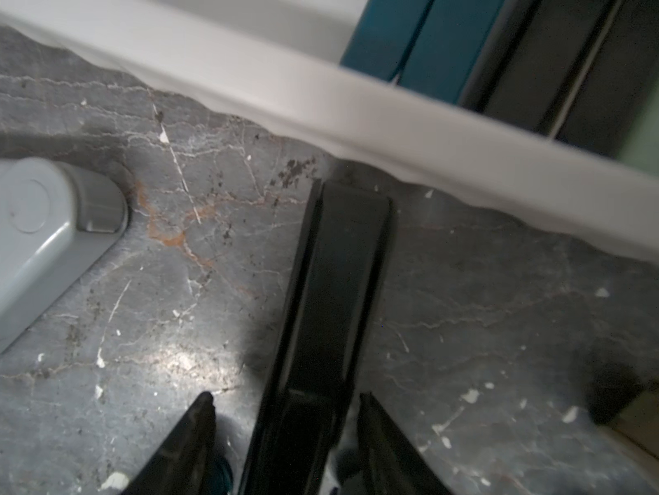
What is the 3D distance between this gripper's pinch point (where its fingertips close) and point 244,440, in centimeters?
3.9

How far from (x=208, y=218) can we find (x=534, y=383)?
14.2cm

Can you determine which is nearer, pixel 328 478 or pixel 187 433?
pixel 187 433

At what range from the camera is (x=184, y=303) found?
0.354 ft

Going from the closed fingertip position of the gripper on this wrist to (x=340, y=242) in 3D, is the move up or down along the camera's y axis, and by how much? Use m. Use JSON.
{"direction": "up", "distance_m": 0.052}

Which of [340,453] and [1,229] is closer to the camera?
[1,229]

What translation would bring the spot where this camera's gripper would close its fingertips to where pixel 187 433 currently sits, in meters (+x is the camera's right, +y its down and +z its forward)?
(-0.024, -0.004, -0.025)

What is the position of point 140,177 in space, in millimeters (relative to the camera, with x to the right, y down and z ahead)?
(-78, -27, 104)

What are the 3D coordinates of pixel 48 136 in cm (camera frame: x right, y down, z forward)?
(-11.8, -4.4, 10.0)

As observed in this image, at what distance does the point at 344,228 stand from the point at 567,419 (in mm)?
117

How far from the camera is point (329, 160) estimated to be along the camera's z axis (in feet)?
0.355

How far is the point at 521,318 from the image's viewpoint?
0.389 feet

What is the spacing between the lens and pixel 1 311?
7.8 centimetres

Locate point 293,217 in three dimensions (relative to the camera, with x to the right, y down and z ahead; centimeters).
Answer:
(-1.5, -1.1, 10.9)

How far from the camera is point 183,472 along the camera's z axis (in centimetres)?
6.4

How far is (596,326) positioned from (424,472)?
0.320ft

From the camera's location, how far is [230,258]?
108 millimetres

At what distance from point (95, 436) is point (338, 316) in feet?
0.406

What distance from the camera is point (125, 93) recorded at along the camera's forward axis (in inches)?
3.99

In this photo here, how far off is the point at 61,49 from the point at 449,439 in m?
0.216

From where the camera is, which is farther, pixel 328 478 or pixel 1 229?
pixel 328 478

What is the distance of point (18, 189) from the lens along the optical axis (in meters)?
0.076

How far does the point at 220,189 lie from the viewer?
0.350 ft

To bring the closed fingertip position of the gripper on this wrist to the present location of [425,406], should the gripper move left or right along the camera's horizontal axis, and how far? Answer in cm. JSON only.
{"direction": "right", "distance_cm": 5.1}

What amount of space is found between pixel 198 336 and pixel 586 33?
0.152 metres
